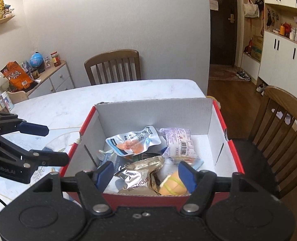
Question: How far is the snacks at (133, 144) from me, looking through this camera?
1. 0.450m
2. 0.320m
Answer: 2

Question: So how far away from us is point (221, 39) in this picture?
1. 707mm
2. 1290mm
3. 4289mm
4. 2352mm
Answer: 4

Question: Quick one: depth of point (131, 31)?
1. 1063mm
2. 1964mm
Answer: 1

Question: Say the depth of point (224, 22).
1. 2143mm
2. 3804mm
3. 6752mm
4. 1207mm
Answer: 1

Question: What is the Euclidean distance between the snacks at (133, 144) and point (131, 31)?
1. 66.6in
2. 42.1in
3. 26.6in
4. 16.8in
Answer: 2

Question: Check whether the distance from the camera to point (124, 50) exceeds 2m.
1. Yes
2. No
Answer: 2

